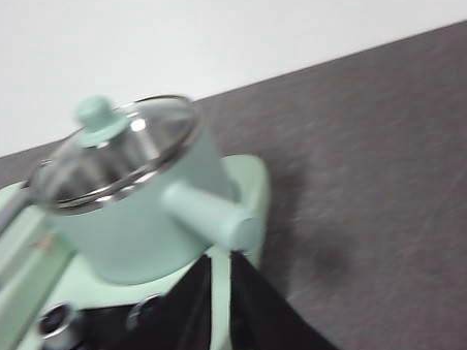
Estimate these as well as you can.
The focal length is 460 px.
1. Left of the end effector or right of it, where's the lid?
left
